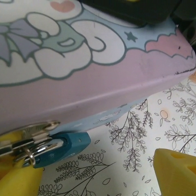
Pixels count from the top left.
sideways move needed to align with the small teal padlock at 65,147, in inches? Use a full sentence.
I need to move sideways to line up with the small teal padlock at 65,147, and the move is 0.6 in to the left.
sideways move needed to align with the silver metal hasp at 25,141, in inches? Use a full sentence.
I need to move sideways to line up with the silver metal hasp at 25,141, and the move is 1.1 in to the left.
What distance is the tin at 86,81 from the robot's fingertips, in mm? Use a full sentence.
From the fingertips, the distance to the tin at 86,81 comes to 61 mm.
